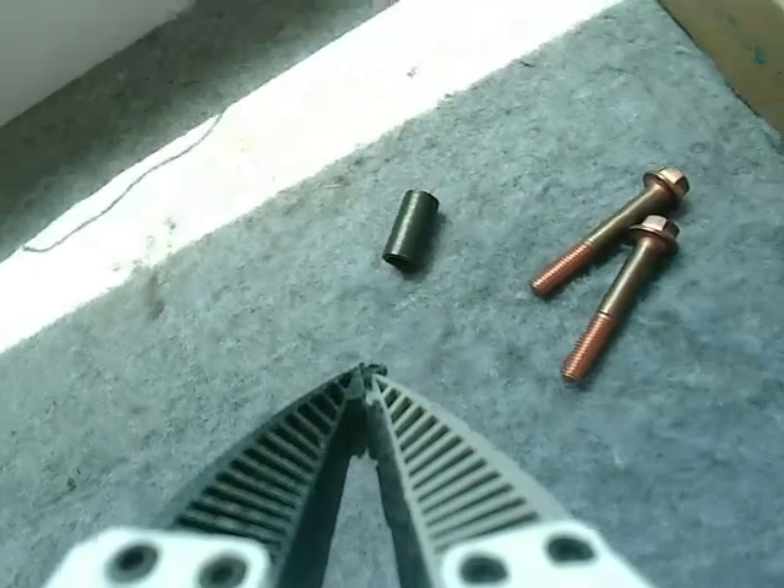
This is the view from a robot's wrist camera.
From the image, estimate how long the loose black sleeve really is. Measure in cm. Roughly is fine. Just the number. 4
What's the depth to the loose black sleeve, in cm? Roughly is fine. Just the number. 25
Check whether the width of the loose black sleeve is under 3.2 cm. Yep.
